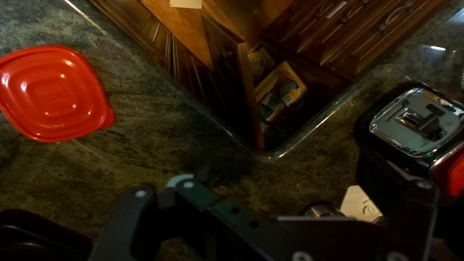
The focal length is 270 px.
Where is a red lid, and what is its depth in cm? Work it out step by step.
Location: (54, 94)
Endpoints: (34, 47), (67, 140)
Span in pixels = √((67 − 34)² + (140 − 47)²) = 99 px
True span ≈ 16.0 cm
Distance from the camera = focal length × true span / span in pixels = 270 × 16.0 / 99 = 43.6 cm
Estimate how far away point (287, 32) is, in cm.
106.1
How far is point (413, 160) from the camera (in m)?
0.471
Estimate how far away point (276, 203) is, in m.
0.672
